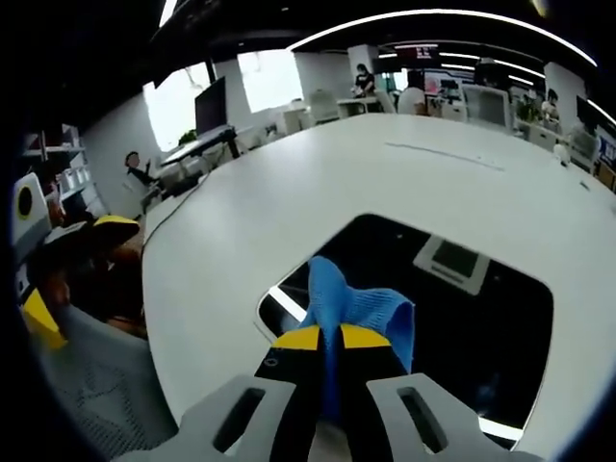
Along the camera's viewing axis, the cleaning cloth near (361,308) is 4 inches out.
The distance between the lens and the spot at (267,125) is 176 inches.
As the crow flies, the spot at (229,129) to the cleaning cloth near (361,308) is 32 inches.
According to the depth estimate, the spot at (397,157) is 15 inches from the camera.
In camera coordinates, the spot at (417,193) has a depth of 10 inches.
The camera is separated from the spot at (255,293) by 7 inches.
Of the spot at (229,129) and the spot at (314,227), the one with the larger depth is the spot at (229,129).
